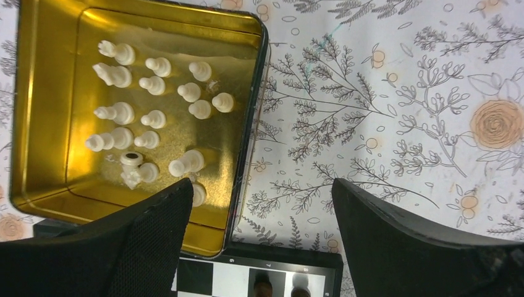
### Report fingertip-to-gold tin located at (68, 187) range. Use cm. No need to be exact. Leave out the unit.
19

